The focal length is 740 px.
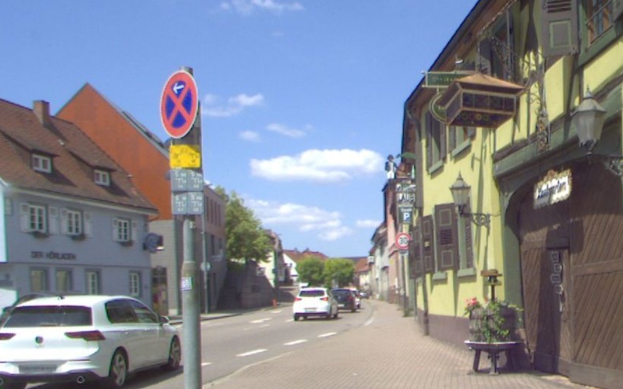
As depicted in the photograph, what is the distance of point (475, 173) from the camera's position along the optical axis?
1422 cm

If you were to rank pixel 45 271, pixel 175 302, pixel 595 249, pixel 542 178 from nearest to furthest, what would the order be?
pixel 595 249
pixel 542 178
pixel 45 271
pixel 175 302

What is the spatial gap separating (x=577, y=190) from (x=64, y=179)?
31652 millimetres

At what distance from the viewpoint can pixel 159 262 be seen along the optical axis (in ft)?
166

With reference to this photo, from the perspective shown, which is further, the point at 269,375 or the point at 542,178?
the point at 269,375

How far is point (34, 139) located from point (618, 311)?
111ft

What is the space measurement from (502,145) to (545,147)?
206 cm

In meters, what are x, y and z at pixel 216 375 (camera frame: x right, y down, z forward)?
(-1.64, 3.08, 13.36)

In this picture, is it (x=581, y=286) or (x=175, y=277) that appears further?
(x=175, y=277)

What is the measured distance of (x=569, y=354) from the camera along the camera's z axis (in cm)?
1053

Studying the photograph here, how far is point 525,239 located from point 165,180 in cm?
4091

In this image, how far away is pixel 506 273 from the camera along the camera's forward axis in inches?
498

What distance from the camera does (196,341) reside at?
21645 millimetres

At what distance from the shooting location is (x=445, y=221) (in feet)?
51.5

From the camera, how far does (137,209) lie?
137 feet

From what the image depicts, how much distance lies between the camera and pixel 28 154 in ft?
121

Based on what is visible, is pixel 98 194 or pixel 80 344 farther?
pixel 98 194

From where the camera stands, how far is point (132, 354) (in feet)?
41.2

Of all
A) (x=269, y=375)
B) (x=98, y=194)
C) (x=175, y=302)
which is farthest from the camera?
(x=175, y=302)

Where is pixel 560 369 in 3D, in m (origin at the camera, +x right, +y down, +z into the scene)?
(3.88, 2.60, 10.94)

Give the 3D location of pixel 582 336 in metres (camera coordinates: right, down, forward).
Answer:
(3.82, 1.91, 9.91)

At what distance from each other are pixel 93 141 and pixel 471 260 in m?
33.0

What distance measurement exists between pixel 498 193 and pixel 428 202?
546cm
